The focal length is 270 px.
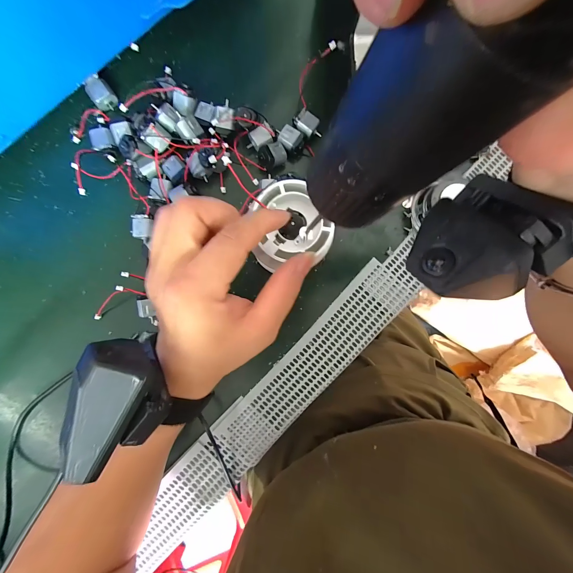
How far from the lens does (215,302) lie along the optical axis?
13.3 cm

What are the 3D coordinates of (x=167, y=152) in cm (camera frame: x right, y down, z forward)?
(-10.6, -12.0, 24.1)

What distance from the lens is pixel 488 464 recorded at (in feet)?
0.530

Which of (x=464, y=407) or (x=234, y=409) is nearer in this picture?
(x=234, y=409)

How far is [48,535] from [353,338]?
26.1cm

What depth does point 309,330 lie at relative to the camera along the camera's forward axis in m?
0.262

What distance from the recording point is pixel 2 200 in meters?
0.244

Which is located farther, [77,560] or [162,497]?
[162,497]

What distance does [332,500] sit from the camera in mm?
172

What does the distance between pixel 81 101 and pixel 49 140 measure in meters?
0.046

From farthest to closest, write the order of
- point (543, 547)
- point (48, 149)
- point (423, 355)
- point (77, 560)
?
point (423, 355) → point (48, 149) → point (77, 560) → point (543, 547)

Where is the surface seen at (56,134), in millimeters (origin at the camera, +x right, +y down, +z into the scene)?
(-213, -141, 251)

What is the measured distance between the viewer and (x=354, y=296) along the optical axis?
263 mm

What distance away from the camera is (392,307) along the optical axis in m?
0.260

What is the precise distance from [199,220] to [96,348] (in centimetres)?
7.8

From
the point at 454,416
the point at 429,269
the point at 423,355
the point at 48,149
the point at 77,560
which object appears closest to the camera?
the point at 429,269

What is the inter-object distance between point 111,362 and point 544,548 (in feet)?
0.704

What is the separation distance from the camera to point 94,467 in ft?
0.454

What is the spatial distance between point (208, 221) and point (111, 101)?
0.663ft

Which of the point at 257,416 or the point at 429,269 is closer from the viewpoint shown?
the point at 429,269

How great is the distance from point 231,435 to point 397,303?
202mm

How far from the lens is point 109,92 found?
23.8 centimetres

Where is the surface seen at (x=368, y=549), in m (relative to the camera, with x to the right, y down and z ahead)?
(0.044, 0.143, 0.146)
